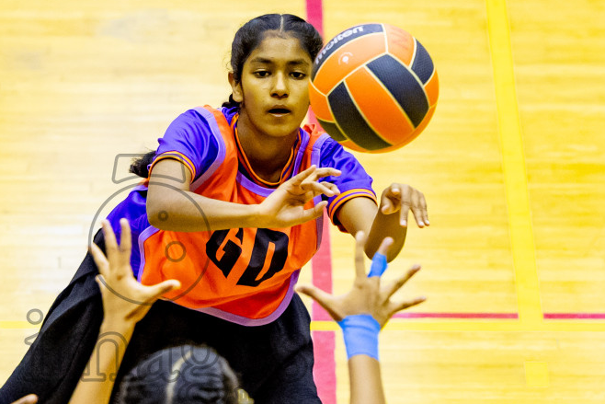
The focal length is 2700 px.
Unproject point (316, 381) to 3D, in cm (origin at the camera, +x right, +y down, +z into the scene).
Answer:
(5, 67, 1014)

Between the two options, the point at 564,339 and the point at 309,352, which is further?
the point at 564,339

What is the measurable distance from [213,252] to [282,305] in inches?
18.1

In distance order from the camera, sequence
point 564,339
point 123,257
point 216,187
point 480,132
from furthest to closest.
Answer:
point 480,132, point 564,339, point 216,187, point 123,257

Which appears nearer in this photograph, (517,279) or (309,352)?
(309,352)

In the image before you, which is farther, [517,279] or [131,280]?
[517,279]

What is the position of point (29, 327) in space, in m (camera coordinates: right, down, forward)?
(-1.06, 0.49, 10.50)

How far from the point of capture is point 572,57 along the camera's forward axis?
13.5 metres

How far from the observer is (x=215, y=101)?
12.8 metres

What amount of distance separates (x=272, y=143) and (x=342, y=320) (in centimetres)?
173

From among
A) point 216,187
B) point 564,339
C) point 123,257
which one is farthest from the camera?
point 564,339

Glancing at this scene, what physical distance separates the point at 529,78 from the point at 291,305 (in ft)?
19.2

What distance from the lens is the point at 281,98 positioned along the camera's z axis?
6828 millimetres

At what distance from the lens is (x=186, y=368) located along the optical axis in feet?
16.5

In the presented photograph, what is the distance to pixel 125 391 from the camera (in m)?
5.13

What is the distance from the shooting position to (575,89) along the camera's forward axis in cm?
1305

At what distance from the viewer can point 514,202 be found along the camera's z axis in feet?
38.8

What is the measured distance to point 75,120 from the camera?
12608 millimetres

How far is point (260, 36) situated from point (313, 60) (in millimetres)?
241

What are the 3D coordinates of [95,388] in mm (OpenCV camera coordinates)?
(-434, 391, 5631)

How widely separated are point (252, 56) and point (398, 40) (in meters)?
1.23

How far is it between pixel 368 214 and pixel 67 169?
204 inches

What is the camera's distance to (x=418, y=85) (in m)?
7.91
